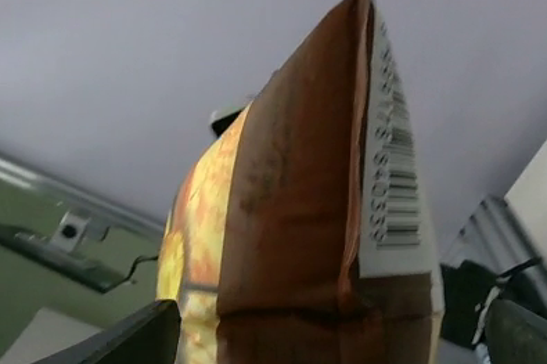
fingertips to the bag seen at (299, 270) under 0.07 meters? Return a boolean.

true

